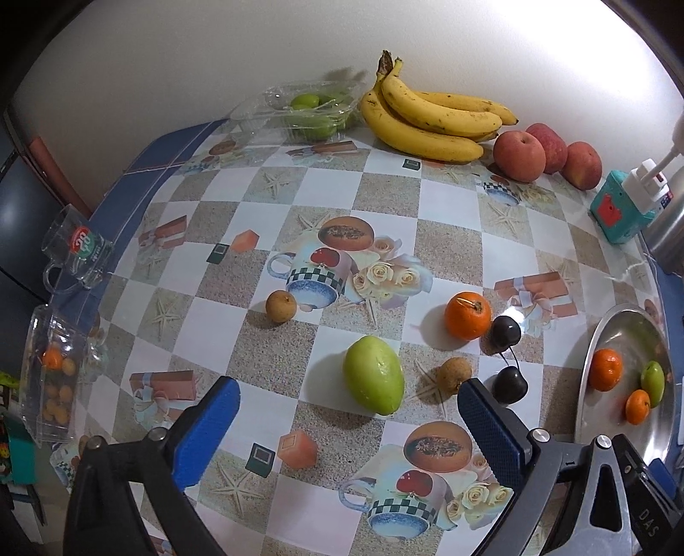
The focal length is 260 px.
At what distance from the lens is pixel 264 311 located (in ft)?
0.705

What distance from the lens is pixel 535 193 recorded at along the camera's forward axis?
0.822ft

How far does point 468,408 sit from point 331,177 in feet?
0.869

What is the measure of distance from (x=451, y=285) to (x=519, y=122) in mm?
331

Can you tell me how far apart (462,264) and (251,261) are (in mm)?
195

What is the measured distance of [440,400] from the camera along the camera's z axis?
17.4cm

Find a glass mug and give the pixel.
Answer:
(76, 252)

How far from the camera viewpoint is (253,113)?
299mm

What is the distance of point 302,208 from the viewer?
258 mm

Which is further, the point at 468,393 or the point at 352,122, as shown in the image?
the point at 352,122

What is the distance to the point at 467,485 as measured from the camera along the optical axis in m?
0.143

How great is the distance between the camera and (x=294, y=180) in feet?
0.906

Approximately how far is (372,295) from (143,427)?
0.253 m

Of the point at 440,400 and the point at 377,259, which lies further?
the point at 377,259

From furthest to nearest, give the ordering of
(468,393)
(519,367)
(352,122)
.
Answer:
(352,122)
(519,367)
(468,393)

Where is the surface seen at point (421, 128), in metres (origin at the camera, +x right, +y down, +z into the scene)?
(0.091, -0.211, 0.262)

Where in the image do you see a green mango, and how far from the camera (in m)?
(373, 380), 0.152 m

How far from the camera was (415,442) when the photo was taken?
163 millimetres

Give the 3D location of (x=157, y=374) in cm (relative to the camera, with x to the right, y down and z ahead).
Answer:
(-18.0, 7.0, 19.6)
